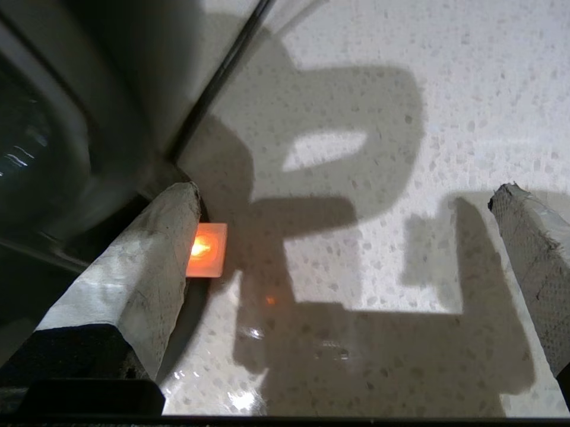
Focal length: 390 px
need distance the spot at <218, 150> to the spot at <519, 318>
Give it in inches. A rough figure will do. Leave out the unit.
6
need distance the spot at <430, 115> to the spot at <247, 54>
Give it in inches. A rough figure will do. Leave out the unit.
4
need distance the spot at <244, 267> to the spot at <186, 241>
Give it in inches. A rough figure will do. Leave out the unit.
2
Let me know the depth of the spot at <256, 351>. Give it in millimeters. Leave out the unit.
149
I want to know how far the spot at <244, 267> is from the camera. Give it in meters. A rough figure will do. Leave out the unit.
0.16
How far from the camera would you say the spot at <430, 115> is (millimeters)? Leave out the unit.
169
